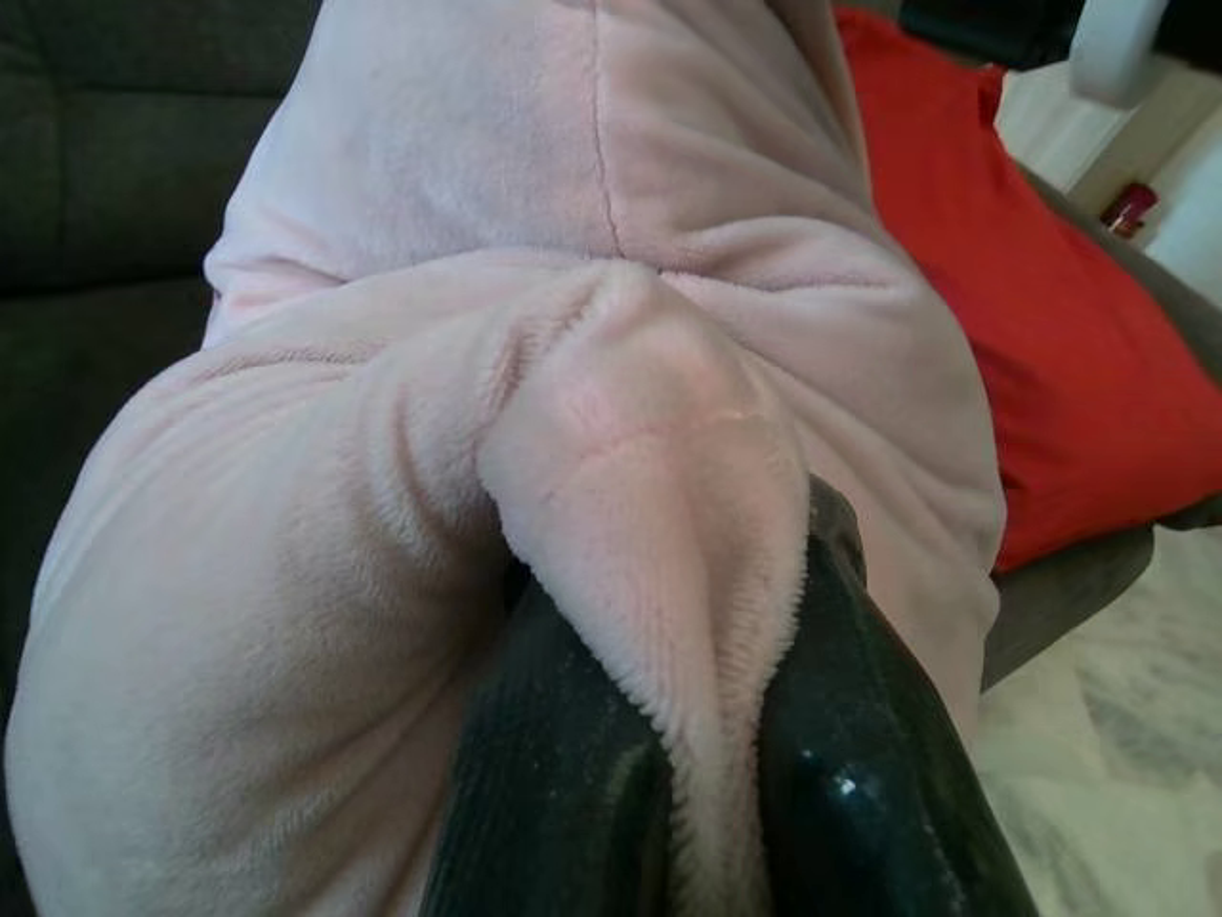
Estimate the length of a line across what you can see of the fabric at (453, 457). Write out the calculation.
Physical span ≈ 15.4 cm
Edges: (92, 457), (993, 457)
Apparent span = 993 - 92 = 901 px
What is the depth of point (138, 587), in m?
0.074
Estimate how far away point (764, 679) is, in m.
0.058
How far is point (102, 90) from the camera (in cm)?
48.8
